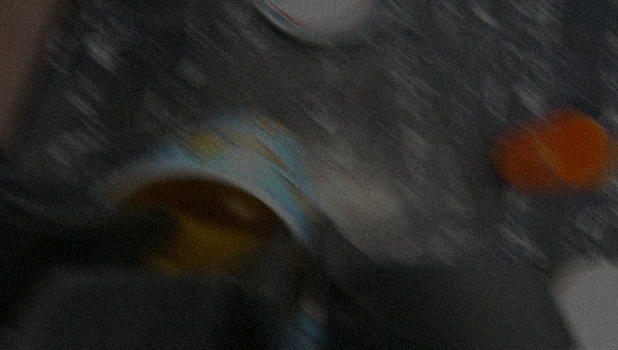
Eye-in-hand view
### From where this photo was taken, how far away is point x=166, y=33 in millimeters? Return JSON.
{"value_mm": 433}

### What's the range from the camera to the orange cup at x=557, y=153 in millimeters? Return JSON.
{"value_mm": 418}

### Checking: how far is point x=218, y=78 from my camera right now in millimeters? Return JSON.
{"value_mm": 428}

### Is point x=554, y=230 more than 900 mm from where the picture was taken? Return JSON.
{"value": false}

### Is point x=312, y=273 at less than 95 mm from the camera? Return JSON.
{"value": false}

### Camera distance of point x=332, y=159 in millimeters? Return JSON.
{"value_mm": 421}

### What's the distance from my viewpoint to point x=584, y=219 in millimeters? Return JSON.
{"value_mm": 431}

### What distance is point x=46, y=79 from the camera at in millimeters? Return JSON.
{"value_mm": 413}

